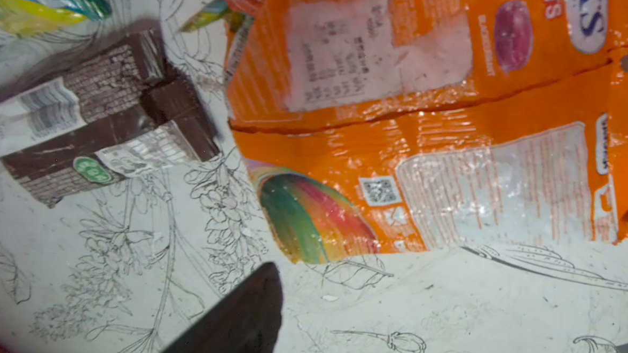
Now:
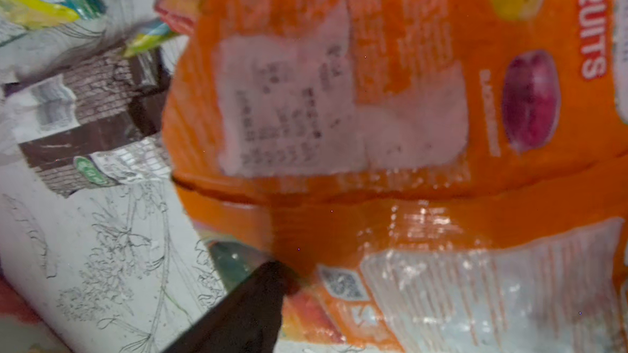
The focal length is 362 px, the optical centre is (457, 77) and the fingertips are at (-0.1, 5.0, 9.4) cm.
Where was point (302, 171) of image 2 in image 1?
[353, 99]
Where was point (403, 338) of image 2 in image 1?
[424, 233]
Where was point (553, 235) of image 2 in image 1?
[534, 133]
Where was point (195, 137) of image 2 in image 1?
[264, 85]
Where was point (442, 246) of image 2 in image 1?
[455, 146]
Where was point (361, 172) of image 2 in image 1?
[398, 95]
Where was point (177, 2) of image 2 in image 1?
out of view
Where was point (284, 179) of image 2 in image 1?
[339, 108]
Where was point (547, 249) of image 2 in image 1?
[529, 144]
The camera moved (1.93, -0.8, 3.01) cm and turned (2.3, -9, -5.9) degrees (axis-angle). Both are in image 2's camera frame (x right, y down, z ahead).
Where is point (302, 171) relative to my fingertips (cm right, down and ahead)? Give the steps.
Match in image 1: (353, 99)
Lens distortion: small
With the camera's turn undone = (353, 99) rotated by (-2.3, 9, 5.9) degrees = (410, 105)
Disparity in x = 410 - 302 = 108 px
Pixels from centre = 410 - 457 = -47 px
Depth = (focal length × move right - pixels from centre × move ahead) / disparity = (362 × 1.93 - (-47) × 3.01) / 108 = (698.66 - (-141.47)) / 108 = 840.13 / 108 = 7.8 cm
Right of the camera = (x - centre x) × depth / focal length = (302 - 457) × 7.8 / 362 = -3.3 cm
Down from the camera = (y - centre y) × depth / focal length = (171 - 77) × 7.8 / 362 = 2.0 cm
Offset = (right, down, depth) - fingertips = (-3.3, 2.0, 7.8) - (-0.1, 5.0, 9.4) = (-3.2, -3.0, -1.6) cm
Is that point where the fingertips would close? no
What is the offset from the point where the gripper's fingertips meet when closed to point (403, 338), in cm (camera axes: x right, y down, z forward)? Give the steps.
Match in image 1: (424, 233)
Lens distortion: small
With the camera's turn undone = (424, 233) rotated by (-2.3, 9, 5.9) degrees = (464, 248)
Disparity in y = 248 - 338 = -90 px
Pixels from centre = 248 - 77 = 171 px
Depth = (focal length × move down - pixels from centre × move ahead) / disparity = (362 × (-0.8) - 171 × 3.01) / (-90) = (-289.6 - 514.71) / (-90) = -804.31 / (-90) = 8.9 cm
Right of the camera ≈ -1.3 cm
Down from the camera ≈ 6.1 cm
Offset = (right, down, depth) - fingertips = (-1.3, 6.1, 8.9) - (-0.1, 5.0, 9.4) = (-1.2, 1.1, -0.5) cm
Is that point where the fingertips would close? yes
